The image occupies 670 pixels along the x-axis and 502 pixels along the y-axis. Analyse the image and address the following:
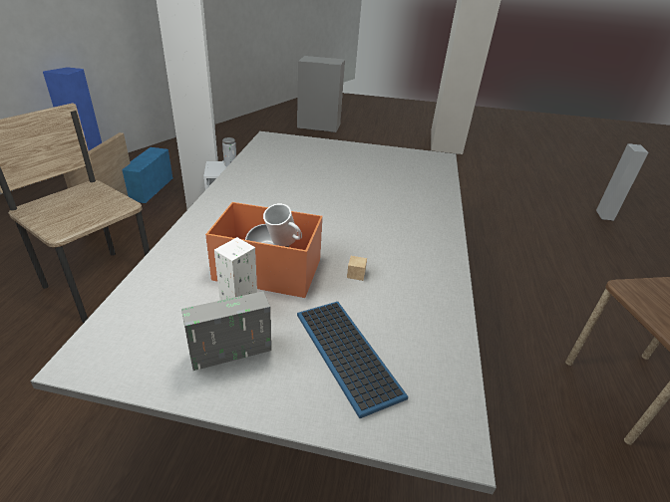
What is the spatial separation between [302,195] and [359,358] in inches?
35.14

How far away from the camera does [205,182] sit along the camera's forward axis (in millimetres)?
2322

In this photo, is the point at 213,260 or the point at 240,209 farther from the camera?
the point at 240,209

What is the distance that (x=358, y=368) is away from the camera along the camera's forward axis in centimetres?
108.2

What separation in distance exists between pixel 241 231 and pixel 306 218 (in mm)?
239

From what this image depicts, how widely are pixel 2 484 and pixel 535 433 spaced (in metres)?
1.894

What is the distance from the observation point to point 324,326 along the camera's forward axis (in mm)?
1193

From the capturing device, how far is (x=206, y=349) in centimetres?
103.3

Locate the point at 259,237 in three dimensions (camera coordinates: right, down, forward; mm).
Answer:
(-238, -42, 1368)

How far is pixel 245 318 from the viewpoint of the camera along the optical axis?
1028mm

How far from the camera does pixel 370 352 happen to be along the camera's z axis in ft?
3.698

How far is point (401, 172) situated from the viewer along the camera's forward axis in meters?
2.063

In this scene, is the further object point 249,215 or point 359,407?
point 249,215

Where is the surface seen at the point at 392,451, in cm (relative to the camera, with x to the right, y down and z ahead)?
(11.9, 42.1, 92.9)

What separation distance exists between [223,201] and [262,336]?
0.818m

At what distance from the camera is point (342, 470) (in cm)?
153.7
